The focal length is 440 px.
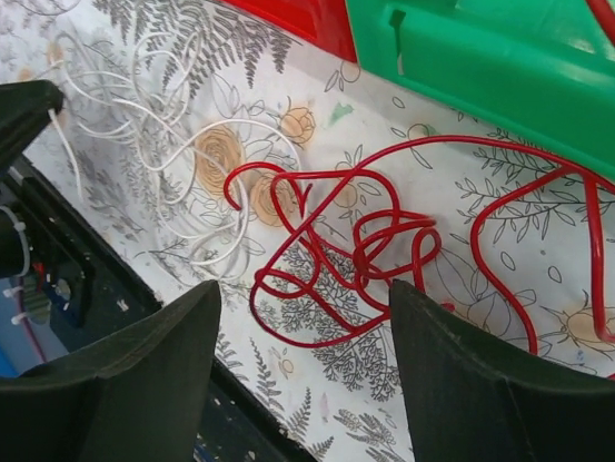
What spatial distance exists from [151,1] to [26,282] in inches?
12.60

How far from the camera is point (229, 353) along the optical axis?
0.862 ft

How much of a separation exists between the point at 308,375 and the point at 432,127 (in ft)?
0.456

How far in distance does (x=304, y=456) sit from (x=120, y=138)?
8.98 inches

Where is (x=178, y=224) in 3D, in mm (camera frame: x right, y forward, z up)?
(-78, 266, 4)

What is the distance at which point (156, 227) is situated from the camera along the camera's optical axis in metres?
0.280

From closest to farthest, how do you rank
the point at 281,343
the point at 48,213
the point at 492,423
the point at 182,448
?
the point at 492,423, the point at 182,448, the point at 281,343, the point at 48,213

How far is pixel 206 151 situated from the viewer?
0.780 feet

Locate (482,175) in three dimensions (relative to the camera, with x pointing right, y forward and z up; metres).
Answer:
(0.062, 0.156, 0.020)

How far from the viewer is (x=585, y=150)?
10.8cm

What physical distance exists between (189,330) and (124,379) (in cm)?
3.8

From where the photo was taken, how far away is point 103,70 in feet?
0.911

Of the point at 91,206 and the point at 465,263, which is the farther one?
the point at 91,206

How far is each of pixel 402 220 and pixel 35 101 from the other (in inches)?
7.31

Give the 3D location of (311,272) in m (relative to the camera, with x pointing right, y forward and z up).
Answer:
(0.002, 0.212, -0.020)

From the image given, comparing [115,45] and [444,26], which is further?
[115,45]

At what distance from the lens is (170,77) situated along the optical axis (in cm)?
24.2

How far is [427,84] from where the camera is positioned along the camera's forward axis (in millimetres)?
126

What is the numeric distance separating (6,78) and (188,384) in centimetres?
37.3

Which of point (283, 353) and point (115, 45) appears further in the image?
point (115, 45)

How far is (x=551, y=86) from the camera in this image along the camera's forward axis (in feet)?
0.332

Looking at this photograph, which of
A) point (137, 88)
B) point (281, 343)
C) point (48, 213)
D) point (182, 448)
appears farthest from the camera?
point (48, 213)

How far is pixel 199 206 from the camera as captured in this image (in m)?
0.250
